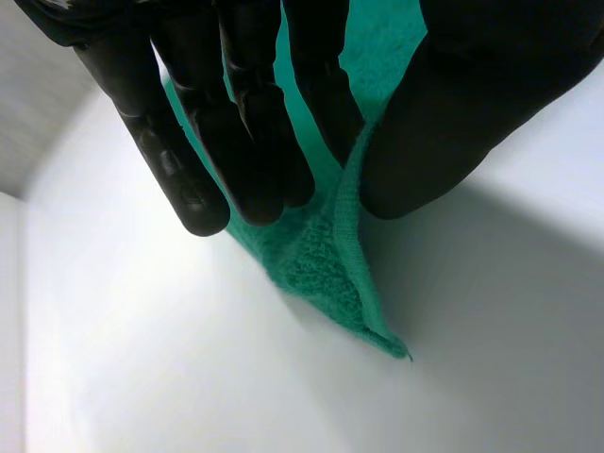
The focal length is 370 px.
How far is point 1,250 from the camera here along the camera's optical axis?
51.9 centimetres

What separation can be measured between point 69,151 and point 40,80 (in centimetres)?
12.1

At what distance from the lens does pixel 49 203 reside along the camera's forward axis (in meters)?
0.54

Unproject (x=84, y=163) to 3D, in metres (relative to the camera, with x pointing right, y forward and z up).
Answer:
(-0.311, 0.524, 0.094)

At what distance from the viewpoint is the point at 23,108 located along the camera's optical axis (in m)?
0.58

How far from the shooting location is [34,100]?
588 millimetres

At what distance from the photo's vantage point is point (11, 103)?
1.886ft

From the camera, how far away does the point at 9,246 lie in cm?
53.4

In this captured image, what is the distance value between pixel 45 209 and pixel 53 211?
0.03 meters

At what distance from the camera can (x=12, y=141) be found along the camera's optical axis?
599 millimetres

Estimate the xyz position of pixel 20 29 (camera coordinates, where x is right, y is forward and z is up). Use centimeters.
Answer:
(-41.4, 54.0, 29.4)

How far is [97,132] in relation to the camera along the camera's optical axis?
539 mm

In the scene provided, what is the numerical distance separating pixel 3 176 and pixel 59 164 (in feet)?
0.41

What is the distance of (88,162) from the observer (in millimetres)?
518

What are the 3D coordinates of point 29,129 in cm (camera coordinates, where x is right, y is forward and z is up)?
(-44.9, 60.4, 16.5)
